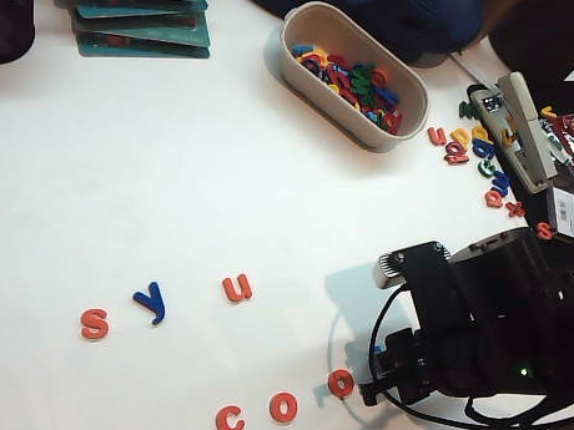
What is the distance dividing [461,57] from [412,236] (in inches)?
12.61

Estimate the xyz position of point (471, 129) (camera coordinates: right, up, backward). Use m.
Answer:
(0.247, 0.116, -0.747)

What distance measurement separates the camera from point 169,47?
0.616m

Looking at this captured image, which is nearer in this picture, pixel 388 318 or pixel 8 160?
pixel 8 160

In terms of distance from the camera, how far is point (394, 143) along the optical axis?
25.70 inches

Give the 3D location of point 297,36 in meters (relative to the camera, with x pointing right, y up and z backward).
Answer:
(0.013, 0.206, -0.666)

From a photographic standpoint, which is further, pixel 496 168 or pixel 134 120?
pixel 496 168

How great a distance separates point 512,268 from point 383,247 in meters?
0.259

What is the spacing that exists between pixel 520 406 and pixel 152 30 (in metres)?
0.548

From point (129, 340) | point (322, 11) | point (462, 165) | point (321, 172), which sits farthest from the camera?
point (462, 165)

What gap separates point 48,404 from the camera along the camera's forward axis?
0.434 metres

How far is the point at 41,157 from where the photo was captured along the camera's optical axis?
1.690 ft

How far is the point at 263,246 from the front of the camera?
1.826 ft

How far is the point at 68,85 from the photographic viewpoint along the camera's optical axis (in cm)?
55.4

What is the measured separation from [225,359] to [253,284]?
0.076m

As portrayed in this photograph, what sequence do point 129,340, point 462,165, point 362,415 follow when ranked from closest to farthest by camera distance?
1. point 129,340
2. point 362,415
3. point 462,165

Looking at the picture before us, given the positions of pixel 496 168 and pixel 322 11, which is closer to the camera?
pixel 322 11

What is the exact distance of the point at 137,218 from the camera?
522mm

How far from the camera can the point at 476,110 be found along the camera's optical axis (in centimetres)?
76.4

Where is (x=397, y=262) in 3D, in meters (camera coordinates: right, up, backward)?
(0.094, -0.040, -0.475)

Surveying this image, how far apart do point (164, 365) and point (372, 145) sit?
0.339 m

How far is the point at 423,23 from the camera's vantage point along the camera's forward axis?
67.9cm

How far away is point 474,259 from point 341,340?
0.208 m
